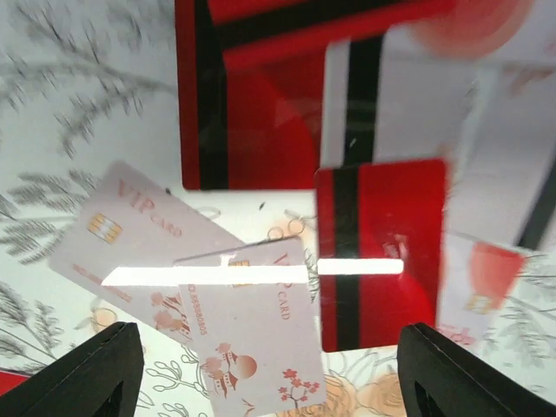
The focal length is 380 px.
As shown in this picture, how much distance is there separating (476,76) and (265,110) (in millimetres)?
82

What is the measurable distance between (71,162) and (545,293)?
21.3 centimetres

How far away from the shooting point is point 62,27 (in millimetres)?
126

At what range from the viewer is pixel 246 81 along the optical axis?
137 mm

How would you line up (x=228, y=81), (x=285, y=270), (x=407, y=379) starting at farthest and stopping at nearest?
(x=285, y=270)
(x=228, y=81)
(x=407, y=379)

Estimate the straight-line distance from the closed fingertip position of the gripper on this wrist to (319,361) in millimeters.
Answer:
90

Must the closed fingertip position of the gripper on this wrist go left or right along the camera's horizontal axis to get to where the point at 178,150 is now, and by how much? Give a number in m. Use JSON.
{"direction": "left", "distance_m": 0.036}

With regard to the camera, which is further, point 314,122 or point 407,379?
point 314,122

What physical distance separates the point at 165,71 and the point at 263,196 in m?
0.059

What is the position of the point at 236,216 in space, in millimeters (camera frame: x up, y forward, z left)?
(-3, 151, 17)

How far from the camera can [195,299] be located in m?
0.159

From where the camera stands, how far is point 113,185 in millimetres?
142

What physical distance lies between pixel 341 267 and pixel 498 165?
0.077 m

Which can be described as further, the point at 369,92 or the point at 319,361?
the point at 319,361

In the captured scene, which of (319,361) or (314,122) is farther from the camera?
(319,361)

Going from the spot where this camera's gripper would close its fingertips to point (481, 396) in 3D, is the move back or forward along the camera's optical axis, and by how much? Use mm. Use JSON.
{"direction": "back", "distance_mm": 35}

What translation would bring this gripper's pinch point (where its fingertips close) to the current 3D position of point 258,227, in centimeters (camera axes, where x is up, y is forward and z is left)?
(2.7, 5.8, 0.7)

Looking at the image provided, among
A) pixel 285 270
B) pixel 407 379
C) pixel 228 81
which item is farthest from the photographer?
pixel 285 270

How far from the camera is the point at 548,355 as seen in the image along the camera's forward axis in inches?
7.41

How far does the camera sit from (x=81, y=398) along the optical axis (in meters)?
0.065

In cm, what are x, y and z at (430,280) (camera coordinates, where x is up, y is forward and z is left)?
(-3.2, 16.9, -6.7)

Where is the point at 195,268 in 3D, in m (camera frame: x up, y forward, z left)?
(-0.025, 0.155, 0.034)

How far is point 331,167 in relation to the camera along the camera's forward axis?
15.0 centimetres

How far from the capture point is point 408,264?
0.542ft

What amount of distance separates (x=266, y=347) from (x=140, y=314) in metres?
0.057

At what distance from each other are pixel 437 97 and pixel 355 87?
0.108 feet

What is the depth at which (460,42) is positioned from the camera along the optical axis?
0.141 m
